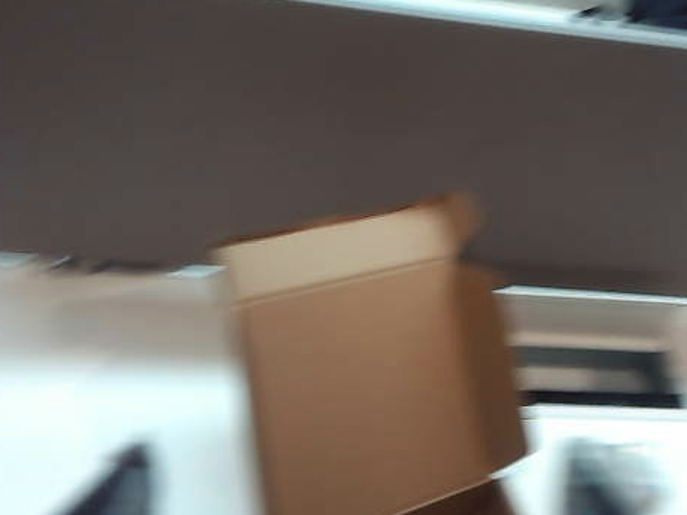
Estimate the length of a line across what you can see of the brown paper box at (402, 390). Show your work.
True size ≈ 20.5 cm
Endpoints: (254, 419), (512, 370)
Size in the image = √((512 − 254)² + (419 − 370)²) = 263 px
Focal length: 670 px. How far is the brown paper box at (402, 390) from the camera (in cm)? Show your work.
Distance = focal length × true size / size in the image = 670 × 20.5 / 263 = 52.2 cm
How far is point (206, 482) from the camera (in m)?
0.588
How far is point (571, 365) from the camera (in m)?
0.742
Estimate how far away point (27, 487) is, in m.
0.561
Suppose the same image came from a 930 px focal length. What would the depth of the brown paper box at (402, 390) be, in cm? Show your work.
Distance = focal length × true size / size in the image = 930 × 20.5 / 263 = 72.5 cm
